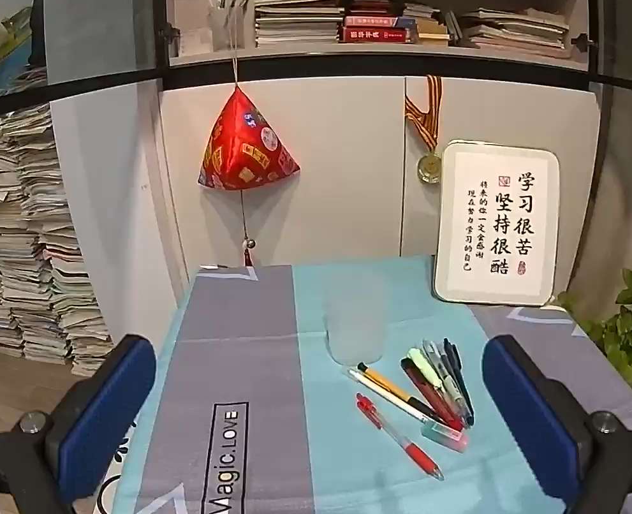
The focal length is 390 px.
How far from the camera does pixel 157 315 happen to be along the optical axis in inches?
36.42

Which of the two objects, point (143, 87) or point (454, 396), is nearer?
point (454, 396)

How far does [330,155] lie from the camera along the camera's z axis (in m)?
0.81

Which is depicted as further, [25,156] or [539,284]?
[25,156]

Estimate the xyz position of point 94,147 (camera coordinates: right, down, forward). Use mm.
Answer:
(-475, -225, 717)

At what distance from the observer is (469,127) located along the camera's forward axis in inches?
30.83

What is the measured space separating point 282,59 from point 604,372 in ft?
2.60

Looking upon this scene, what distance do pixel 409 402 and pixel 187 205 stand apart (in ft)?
2.17

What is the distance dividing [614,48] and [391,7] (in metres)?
0.60

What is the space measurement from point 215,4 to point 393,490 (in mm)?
916

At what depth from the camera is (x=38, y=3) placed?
628 millimetres

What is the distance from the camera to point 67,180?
0.75m

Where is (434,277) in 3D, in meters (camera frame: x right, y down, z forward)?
(0.179, 0.033, 0.574)

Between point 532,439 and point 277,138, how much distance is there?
28.34 inches

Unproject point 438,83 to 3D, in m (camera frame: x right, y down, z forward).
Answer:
(0.258, -0.361, 0.737)

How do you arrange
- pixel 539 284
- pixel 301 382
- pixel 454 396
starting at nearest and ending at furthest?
1. pixel 454 396
2. pixel 301 382
3. pixel 539 284

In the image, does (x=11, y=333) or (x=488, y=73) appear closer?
(x=488, y=73)

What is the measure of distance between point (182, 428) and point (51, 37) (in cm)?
79.8

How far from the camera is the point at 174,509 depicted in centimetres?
28.9

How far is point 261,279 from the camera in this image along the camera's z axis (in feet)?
2.15

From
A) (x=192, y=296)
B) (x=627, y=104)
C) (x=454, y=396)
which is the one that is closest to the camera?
(x=454, y=396)

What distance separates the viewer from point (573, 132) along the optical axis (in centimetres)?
78.5

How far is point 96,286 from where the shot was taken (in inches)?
34.80
